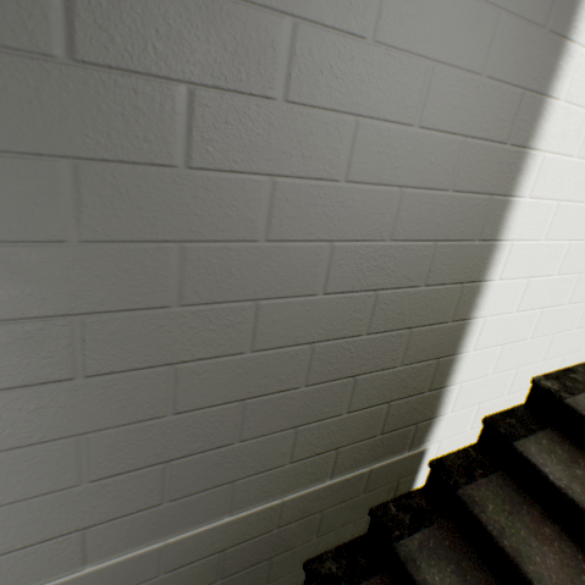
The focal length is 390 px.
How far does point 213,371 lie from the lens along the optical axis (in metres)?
1.11

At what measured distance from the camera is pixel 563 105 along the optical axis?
1.19 metres

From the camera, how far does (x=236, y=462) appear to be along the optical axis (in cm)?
132

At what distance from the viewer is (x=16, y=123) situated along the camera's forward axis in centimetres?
69

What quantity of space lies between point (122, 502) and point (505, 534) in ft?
4.70

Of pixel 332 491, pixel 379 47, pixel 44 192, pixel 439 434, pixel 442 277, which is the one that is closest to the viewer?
pixel 44 192

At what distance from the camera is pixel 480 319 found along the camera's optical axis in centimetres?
155

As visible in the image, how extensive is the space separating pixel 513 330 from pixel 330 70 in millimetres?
1419

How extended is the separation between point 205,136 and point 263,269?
0.36 metres

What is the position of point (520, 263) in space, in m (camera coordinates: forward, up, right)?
(1.49, 0.12, 0.92)

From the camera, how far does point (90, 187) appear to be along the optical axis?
780 mm

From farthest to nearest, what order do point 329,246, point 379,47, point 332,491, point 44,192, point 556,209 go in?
1. point 332,491
2. point 556,209
3. point 329,246
4. point 379,47
5. point 44,192

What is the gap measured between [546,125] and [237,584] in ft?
6.67

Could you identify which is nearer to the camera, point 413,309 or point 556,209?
point 413,309

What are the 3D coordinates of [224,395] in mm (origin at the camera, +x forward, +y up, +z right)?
(1170, -285, -189)

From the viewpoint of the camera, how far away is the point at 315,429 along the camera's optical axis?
1418mm

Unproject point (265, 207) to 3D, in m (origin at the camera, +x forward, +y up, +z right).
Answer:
(0.94, 0.21, -0.06)

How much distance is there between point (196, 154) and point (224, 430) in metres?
0.81

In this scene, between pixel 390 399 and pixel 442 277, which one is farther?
pixel 390 399

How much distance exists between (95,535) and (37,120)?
1.11m

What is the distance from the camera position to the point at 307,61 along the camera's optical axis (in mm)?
817

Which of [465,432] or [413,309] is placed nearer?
[413,309]

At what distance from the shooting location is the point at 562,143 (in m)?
1.28
